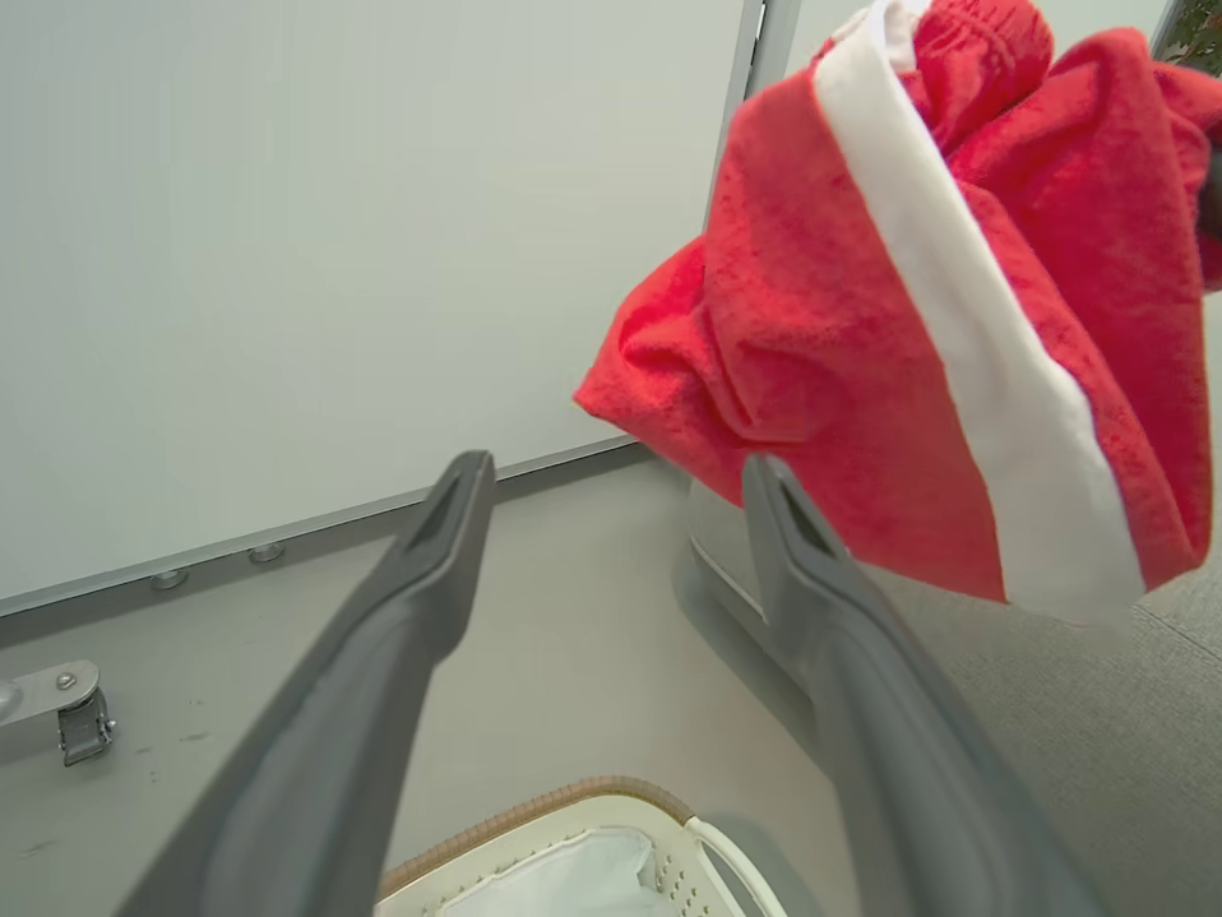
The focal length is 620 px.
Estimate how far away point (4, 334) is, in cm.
45.9
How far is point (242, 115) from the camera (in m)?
0.474
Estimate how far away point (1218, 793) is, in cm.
33.4
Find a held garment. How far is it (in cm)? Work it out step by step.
Location: (930, 318)
Edge pixels: (718, 171), (1208, 390)
Size in the image = √((1208 - 718)² + (390 - 171)²) = 537 px
Actual size ≈ 13.3 cm
Depth = focal length × actual size / size in the image = 620 × 13.3 / 537 = 15.4 cm
